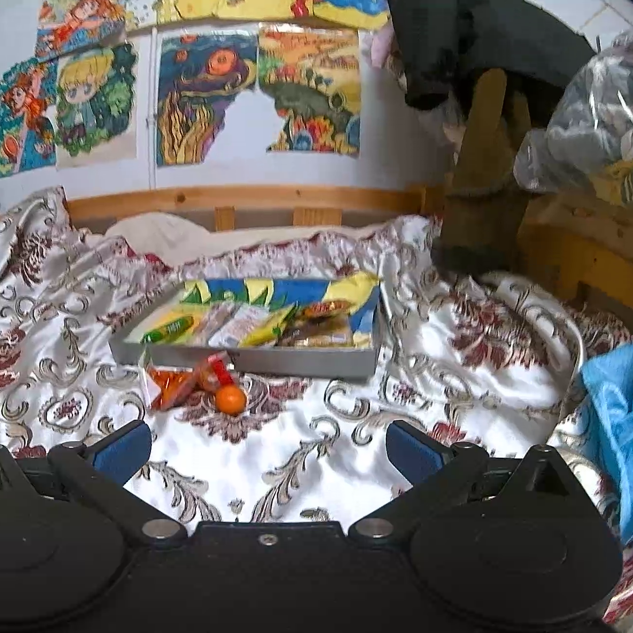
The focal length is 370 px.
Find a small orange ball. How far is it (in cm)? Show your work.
Position in the image: (230, 399)
Endpoints: (215, 400), (247, 400)
Size in pixels = 247 - 215 = 32 px
Real size ~ 3.5 cm
Depth = focal length * real size / size in pixels = 370 * 3.5 / 32 = 40.5 cm
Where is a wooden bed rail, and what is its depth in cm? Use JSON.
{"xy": [311, 205], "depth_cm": 84.6}
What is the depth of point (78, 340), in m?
0.506
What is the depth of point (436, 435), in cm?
30.9
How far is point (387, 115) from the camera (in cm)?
79.2
